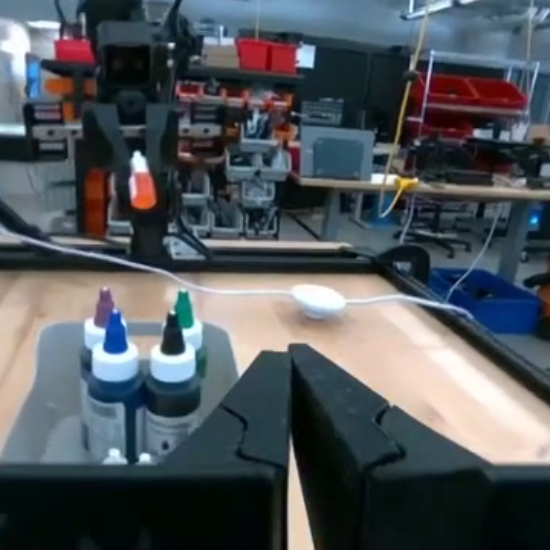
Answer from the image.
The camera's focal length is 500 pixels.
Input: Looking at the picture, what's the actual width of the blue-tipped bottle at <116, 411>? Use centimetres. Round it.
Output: 3 centimeters or so.
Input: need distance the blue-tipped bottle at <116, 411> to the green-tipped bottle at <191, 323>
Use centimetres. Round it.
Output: Roughly 7 centimeters.
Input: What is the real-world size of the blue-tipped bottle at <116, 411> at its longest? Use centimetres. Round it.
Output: close to 8 centimeters
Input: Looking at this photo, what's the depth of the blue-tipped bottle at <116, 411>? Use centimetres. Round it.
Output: I'd say 30 centimeters.
